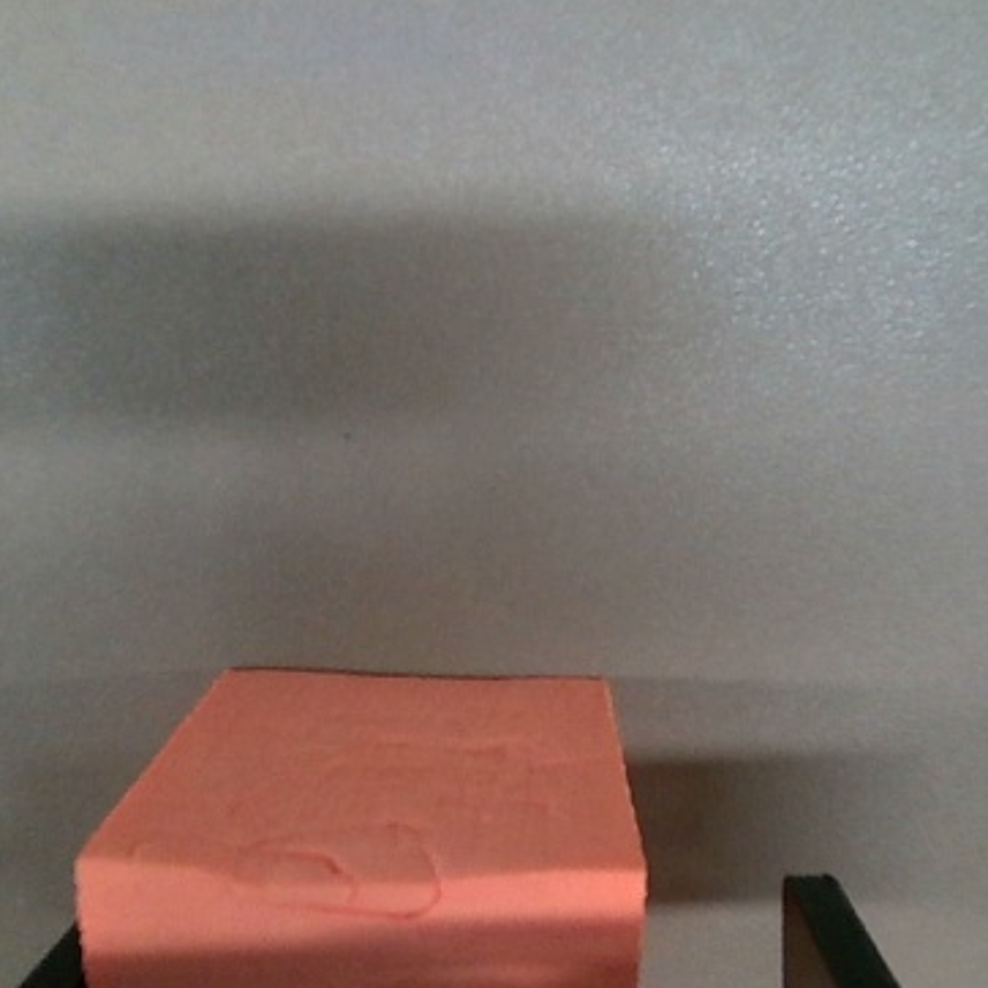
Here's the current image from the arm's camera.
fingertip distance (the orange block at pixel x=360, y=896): 0.05 meters
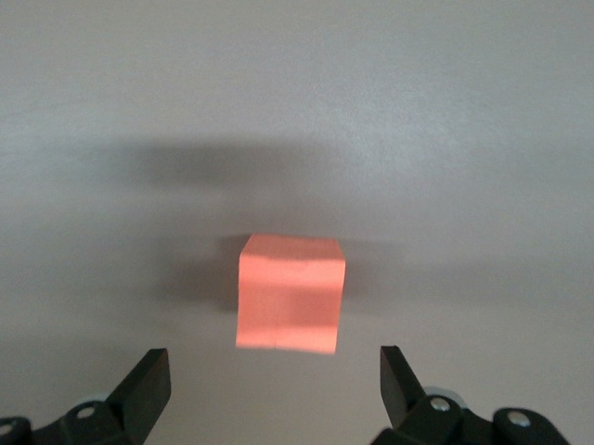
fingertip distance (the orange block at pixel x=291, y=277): 0.06 meters
